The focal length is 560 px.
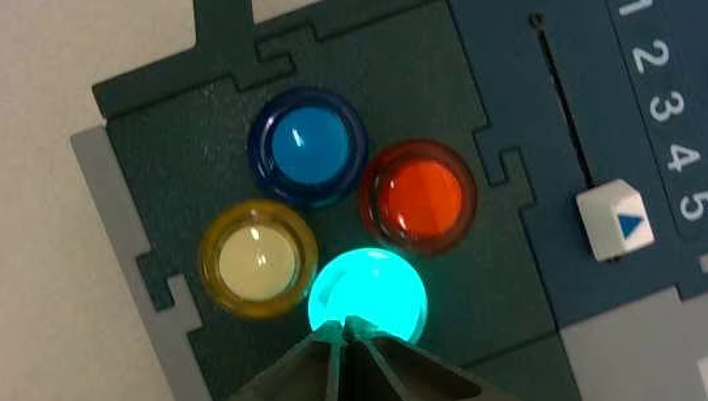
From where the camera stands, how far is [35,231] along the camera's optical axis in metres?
0.228

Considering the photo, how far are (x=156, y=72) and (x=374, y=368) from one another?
9.8 cm

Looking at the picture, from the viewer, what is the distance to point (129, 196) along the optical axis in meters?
0.149

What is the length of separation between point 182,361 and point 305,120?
0.075m

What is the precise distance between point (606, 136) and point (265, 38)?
9.9 cm

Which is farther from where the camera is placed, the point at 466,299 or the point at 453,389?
the point at 466,299

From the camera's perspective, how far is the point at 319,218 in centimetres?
15.6

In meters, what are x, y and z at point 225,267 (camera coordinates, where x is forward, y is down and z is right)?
(0.144, 0.018, -0.034)

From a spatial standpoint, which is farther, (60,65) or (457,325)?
(60,65)

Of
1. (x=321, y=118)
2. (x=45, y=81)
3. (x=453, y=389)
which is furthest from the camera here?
(x=45, y=81)

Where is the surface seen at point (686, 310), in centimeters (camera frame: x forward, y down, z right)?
(16.8, 3.3, 9.7)

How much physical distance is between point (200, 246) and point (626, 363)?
0.128 metres

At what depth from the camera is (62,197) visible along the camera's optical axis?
9.02 inches

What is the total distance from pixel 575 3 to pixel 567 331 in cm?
9.2

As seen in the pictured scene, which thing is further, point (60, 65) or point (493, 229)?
point (60, 65)

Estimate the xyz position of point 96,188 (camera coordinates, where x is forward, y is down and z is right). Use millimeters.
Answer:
(148, -3, -71)

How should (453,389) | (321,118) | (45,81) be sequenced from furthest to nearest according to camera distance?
(45,81) → (321,118) → (453,389)

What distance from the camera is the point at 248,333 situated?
0.501 feet

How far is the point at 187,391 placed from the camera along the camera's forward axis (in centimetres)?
15.1

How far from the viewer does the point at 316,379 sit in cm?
9.7

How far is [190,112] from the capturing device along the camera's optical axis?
0.150 meters

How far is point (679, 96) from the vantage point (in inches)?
6.52
